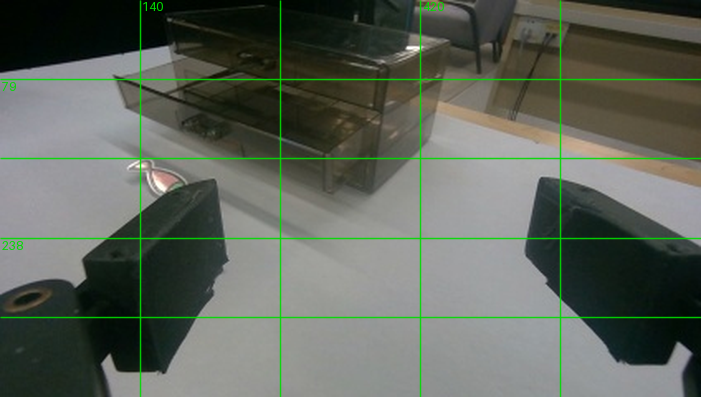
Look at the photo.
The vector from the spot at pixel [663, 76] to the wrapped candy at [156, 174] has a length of 155.2 centimetres.
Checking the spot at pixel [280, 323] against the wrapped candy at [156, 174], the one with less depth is the spot at pixel [280, 323].
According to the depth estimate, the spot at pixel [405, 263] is 23.6 centimetres from the camera.
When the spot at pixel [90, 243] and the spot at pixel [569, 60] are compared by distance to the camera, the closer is the spot at pixel [90, 243].
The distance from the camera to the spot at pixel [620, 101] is 127.2 centimetres.
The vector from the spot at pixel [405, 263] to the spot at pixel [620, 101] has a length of 144.5 centimetres.
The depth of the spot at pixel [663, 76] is 119.0 centimetres.
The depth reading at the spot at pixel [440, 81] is 34.9 centimetres.
